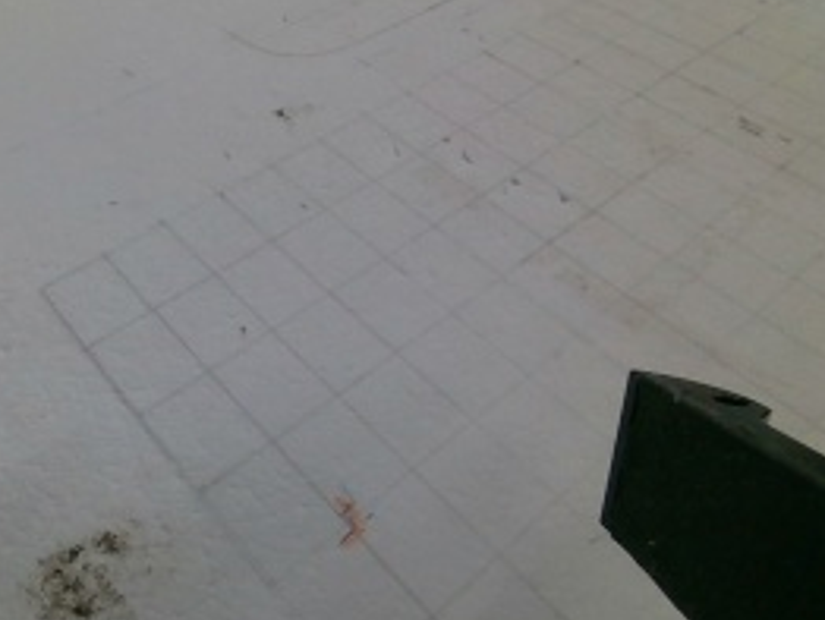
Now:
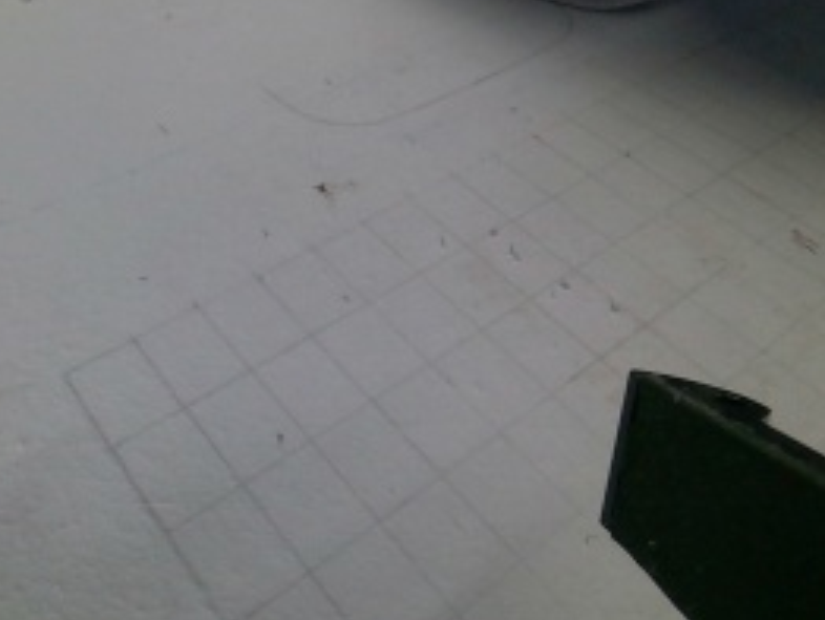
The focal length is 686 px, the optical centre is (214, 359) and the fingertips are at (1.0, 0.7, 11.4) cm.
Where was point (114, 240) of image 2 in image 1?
[84, 172]
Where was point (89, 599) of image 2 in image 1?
[68, 476]
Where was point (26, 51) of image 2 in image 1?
out of view
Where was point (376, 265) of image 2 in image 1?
[332, 176]
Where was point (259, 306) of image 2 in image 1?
[222, 219]
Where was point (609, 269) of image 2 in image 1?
[558, 164]
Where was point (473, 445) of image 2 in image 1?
[426, 324]
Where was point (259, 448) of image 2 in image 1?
[224, 339]
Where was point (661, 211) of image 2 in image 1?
[610, 110]
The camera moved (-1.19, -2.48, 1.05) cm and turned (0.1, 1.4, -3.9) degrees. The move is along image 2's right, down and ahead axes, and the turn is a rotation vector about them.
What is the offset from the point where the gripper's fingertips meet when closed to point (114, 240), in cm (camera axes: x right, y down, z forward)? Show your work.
In image 1: (84, 172)
Lens distortion: small
Corrected for the turn = (84, 172) rotated by (-0.1, -1.4, 3.9) degrees = (80, 163)
Disparity in y = 163 - 240 = -77 px
Pixels from centre = 163 - 359 = -196 px
Depth = (focal length · move down - pixels from centre · move ahead) / disparity = (686 · (-2.48) - (-196) · 1.05) / (-77) = (-1701.28 - (-205.8)) / (-77) = -1495.48 / (-77) = 19.4 cm
Right of the camera = (x - centre x) · depth / focal length = (114 - 214) · 19.4 / 686 = -2.8 cm
Down from the camera = (y - centre y) · depth / focal length = (240 - 359) · 19.4 / 686 = -3.4 cm
Offset = (right, down, depth) - fingertips = (-2.8, -3.4, 19.4) - (1.0, 0.7, 11.4) = (-3.8, -4.1, 8.0) cm
Would closing now pinch that exact spot? no
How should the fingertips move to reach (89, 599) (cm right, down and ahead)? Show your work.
In image 1: (68, 476)
Lens distortion: small
Corrected for the turn = (68, 476) rotated by (-0.1, -1.4, 3.9) degrees = (43, 467)
Disparity in y = 467 - 599 = -132 px
Pixels from centre = 467 - 359 = 108 px
Depth = (focal length · move down - pixels from centre · move ahead) / disparity = (686 · (-2.48) - 108 · 1.05) / (-132) = (-1701.28 - 113.4) / (-132) = -1814.68 / (-132) = 13.7 cm
Right of the camera = (x - centre x) · depth / focal length = (89 - 214) · 13.7 / 686 = -2.5 cm
Down from the camera = (y - centre y) · depth / focal length = (599 - 359) · 13.7 / 686 = 4.8 cm
Offset = (right, down, depth) - fingertips = (-2.5, 4.8, 13.7) - (1.0, 0.7, 11.4) = (-3.5, 4.1, 2.3) cm
Would closing now pinch that exact spot? no
